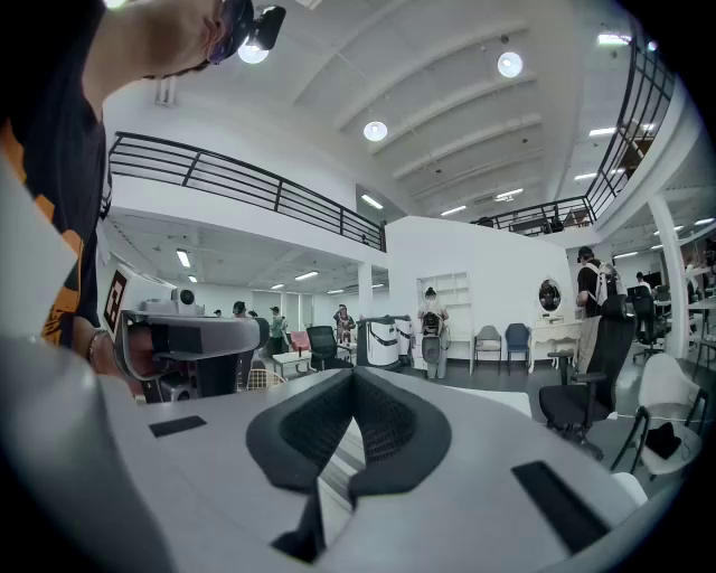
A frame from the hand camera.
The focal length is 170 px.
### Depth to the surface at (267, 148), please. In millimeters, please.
It's roughly 2375 millimeters from the lens.

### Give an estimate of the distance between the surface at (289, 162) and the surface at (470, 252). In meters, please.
3.837 meters

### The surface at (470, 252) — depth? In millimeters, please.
Somewhere near 2838 millimeters.

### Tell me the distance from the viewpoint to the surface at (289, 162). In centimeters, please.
Looks like 268.5 centimeters.

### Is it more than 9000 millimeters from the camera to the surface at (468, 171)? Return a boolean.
False

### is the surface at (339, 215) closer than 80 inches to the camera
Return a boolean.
False

